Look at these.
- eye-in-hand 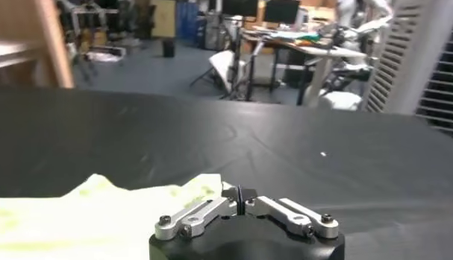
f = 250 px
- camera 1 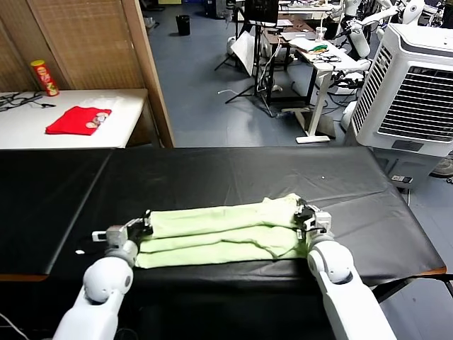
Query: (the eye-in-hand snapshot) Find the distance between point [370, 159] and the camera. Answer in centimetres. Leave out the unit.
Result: 34.2
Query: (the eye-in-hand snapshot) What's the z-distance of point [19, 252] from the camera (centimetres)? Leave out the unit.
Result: 17.6
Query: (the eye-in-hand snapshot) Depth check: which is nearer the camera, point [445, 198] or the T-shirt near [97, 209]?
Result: T-shirt near [97, 209]
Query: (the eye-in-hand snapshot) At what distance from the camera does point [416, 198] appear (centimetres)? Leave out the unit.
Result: 27.3
